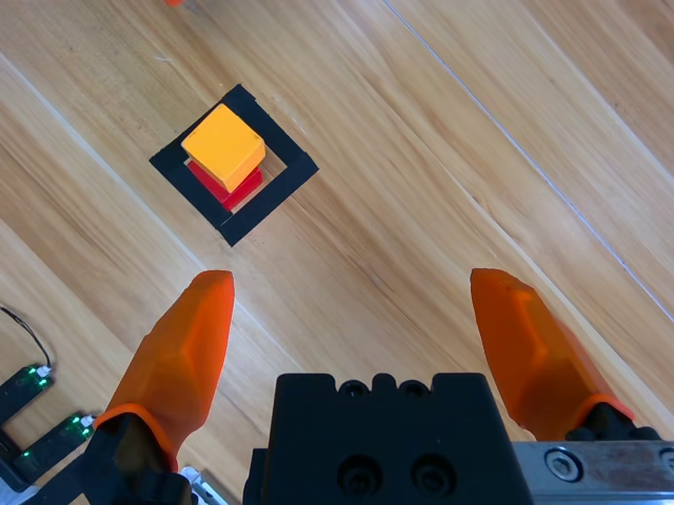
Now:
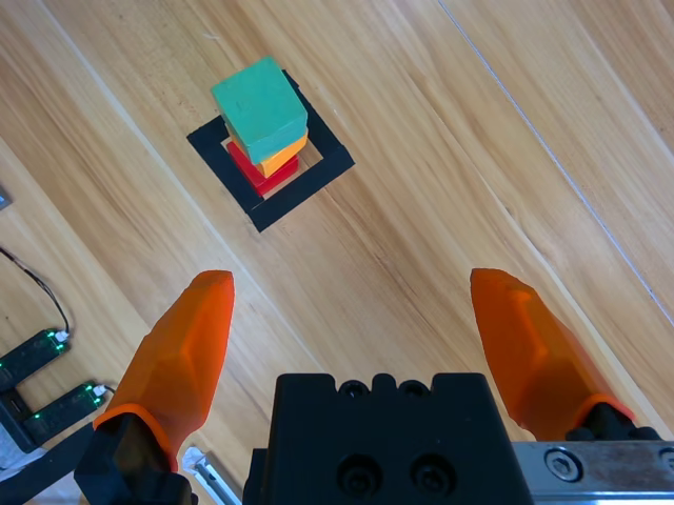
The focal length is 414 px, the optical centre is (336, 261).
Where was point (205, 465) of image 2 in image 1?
[201, 483]
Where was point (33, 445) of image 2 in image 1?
[25, 484]
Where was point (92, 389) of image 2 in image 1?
[79, 421]
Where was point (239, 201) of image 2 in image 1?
[208, 218]
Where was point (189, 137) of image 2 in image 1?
[151, 160]
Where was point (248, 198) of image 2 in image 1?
[216, 214]
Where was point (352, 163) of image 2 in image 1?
[316, 169]
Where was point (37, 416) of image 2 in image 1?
[26, 453]
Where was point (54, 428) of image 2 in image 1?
[45, 464]
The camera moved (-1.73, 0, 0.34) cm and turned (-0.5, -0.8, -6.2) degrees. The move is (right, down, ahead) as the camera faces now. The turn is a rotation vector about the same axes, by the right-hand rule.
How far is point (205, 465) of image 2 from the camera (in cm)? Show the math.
In image 1: (201, 483)
Lens distortion: small
Corrected for the turn = (201, 483) rotated by (0.5, 0.8, 6.2) degrees = (185, 462)
Shift in x = 185 - 205 = -20 px
Pixels from centre = 185 - 336 = -151 px
Depth = (focal length × move right - pixels from centre × move ahead) / shift = (414 × (-1.73) - (-151) × 0.34) / (-20) = (-716.22 - (-51.34)) / (-20) = -664.88 / (-20) = 33.2 cm
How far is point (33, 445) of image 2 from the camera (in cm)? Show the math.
In image 1: (25, 484)
Lens distortion: small
Corrected for the turn = (25, 484) rotated by (0.5, 0.8, 6.2) degrees = (14, 443)
Shift in x = 14 - 33 = -19 px
Pixels from centre = 14 - 336 = -322 px
Depth = (focal length × move right - pixels from centre × move ahead) / shift = (414 × (-1.73) - (-322) × 0.34) / (-19) = (-716.22 - (-109.48)) / (-19) = -606.74 / (-19) = 31.9 cm
